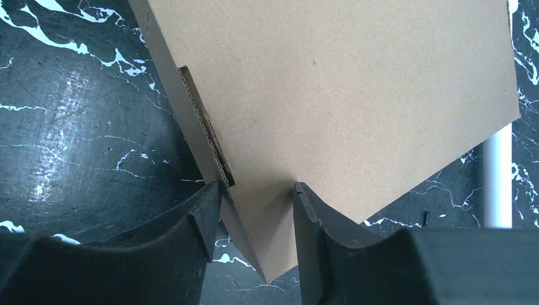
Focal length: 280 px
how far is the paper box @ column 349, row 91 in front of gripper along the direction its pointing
Approx. 4.7 centimeters.
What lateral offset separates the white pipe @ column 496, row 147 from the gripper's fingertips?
Right: 25.6 centimeters.
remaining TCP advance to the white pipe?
Approx. 11.1 centimeters.
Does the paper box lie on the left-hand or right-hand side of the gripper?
Right.
